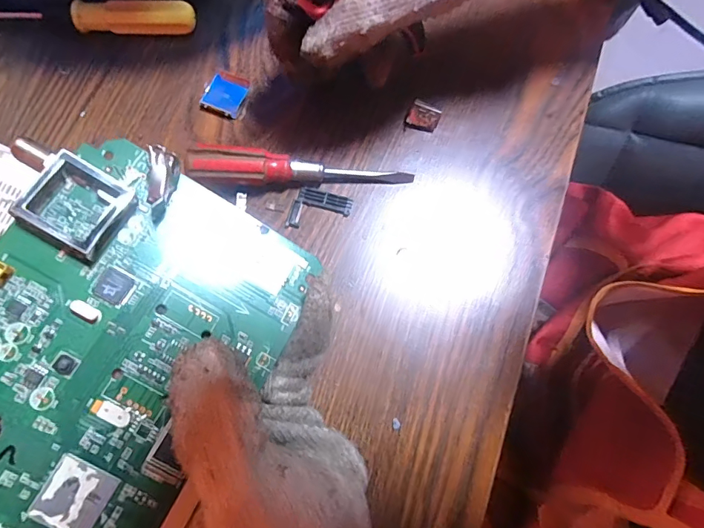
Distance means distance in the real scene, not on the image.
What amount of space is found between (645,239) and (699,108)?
0.199 metres

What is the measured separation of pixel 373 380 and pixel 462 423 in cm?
5.5

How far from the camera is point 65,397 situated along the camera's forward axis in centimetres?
13.6

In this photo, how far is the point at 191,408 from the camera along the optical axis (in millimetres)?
135

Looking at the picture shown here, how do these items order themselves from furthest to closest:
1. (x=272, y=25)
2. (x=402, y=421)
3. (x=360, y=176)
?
(x=360, y=176) > (x=402, y=421) > (x=272, y=25)

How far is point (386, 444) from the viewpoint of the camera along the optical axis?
246mm

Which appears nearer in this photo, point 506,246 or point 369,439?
point 369,439

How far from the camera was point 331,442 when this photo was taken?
0.609 ft

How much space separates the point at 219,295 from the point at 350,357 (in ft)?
0.379

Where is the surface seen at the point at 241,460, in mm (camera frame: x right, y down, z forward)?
(-35, 61, 131)

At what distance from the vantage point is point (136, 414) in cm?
14.3

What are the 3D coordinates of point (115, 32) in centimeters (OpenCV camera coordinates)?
(-16.7, -16.3, 29.3)

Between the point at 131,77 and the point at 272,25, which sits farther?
the point at 131,77

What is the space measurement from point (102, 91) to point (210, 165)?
0.377 feet

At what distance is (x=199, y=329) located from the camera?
0.157 metres

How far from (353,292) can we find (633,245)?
0.985 ft

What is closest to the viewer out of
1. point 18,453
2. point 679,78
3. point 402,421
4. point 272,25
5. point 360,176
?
point 18,453

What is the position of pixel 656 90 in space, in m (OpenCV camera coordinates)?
(0.337, -0.193, 0.508)

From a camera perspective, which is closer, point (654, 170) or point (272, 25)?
point (272, 25)

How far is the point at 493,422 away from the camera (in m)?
0.253

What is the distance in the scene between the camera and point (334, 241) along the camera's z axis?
273 millimetres

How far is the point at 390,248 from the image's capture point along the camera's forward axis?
0.275 meters
